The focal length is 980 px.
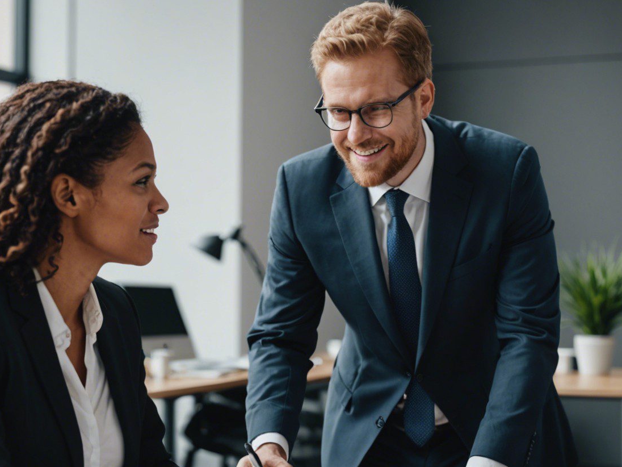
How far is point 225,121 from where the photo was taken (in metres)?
5.32

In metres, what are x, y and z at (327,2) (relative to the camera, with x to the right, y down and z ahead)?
(0.10, -1.43, 6.13)

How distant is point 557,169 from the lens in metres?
6.23

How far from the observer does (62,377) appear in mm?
1457

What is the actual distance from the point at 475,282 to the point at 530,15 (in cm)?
493

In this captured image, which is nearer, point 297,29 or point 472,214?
point 472,214

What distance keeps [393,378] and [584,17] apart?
4.96 metres

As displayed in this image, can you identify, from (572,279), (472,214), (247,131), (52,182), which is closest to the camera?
(52,182)

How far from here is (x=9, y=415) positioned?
1.38 metres

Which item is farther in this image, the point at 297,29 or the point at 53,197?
the point at 297,29

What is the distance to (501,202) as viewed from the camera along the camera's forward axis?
5.95 ft

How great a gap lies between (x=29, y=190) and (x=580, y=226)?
5138 mm

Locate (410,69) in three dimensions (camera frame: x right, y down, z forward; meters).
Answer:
(0.18, -0.29, 1.75)

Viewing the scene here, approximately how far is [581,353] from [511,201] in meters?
2.87

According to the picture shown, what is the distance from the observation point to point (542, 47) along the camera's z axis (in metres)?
6.30

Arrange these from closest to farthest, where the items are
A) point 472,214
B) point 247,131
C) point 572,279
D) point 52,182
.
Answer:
point 52,182, point 472,214, point 572,279, point 247,131

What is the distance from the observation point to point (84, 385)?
1594 millimetres

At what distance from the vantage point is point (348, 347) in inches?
76.0

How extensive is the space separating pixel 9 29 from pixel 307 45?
1706mm

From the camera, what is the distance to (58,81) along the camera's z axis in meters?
1.64

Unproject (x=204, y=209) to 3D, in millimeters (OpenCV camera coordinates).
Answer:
(-574, -129, 5369)

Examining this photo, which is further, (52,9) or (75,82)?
(52,9)

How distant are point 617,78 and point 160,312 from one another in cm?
327
